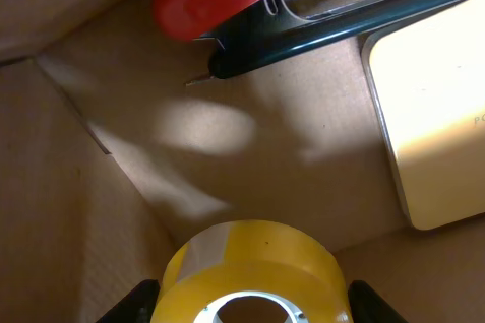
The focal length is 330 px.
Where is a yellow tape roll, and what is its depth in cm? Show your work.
Pixel: (249, 258)
Edges: (161, 292), (345, 292)
Span in the image = 345 − 161 = 184 px
Real span ≈ 4.2 cm
Distance = focal length × real span ÷ span in the image = 330 × 4.2 ÷ 184 = 7.5 cm
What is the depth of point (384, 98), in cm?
10.7
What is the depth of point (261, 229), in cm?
8.2
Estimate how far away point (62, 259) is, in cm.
9.2
